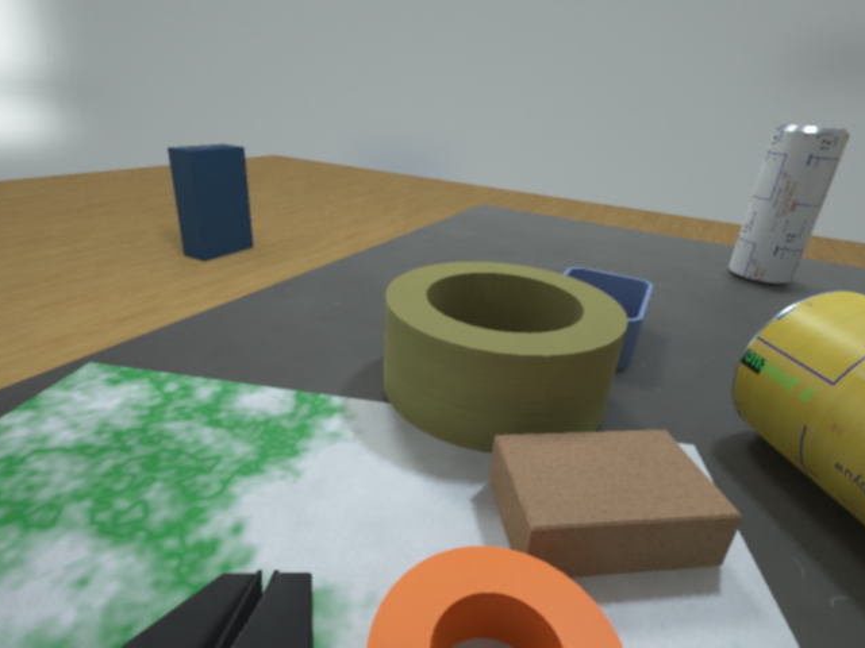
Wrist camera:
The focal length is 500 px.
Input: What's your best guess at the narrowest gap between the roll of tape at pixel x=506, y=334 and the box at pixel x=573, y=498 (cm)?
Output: approximately 1.5 cm
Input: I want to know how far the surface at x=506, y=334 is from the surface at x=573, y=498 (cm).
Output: approximately 7.2 cm
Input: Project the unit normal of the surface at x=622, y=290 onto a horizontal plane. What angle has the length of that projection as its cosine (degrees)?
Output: approximately 0°
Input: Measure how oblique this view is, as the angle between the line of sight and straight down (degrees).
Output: approximately 65°
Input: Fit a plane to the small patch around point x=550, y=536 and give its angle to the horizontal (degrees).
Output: approximately 90°
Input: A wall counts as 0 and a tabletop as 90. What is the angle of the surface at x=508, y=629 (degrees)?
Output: approximately 0°
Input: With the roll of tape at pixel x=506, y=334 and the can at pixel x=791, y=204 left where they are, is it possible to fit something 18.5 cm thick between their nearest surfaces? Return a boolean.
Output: true
